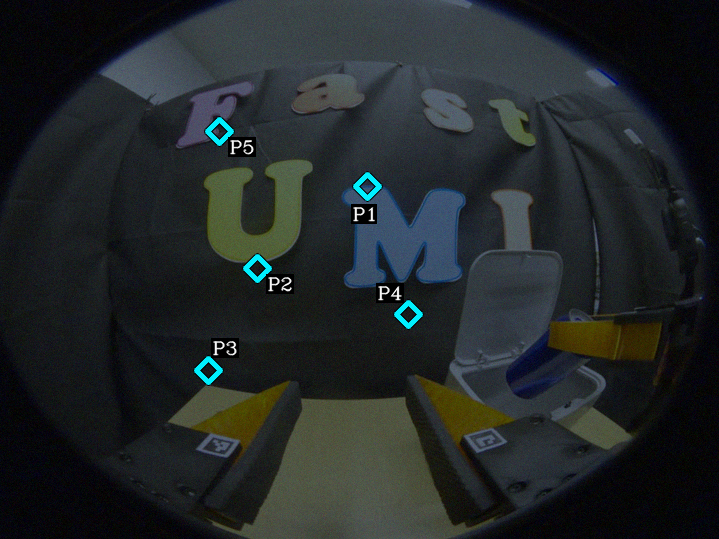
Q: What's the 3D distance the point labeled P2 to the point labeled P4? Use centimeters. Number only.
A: 41.9
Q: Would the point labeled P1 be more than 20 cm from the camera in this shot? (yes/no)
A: Yes
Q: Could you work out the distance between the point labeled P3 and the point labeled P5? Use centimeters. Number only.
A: 88.3
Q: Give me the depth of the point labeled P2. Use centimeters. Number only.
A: 58.6
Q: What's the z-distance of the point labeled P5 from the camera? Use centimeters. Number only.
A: 55.8
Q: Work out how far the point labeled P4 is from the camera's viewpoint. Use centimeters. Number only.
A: 60.6
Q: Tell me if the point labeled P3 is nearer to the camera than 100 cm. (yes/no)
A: Yes
